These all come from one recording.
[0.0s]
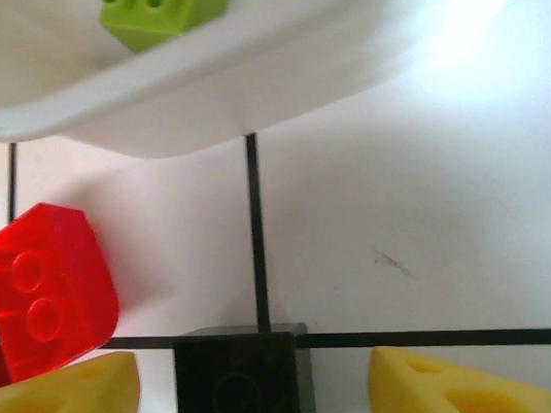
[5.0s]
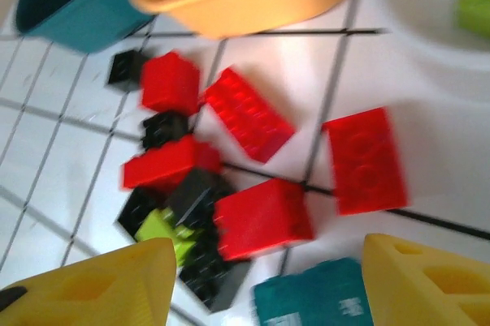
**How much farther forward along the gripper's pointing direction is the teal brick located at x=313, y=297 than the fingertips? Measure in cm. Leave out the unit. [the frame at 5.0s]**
2.9

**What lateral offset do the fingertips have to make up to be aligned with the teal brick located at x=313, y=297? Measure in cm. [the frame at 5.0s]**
right 2.2

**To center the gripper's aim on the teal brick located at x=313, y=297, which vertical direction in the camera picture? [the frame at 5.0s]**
down

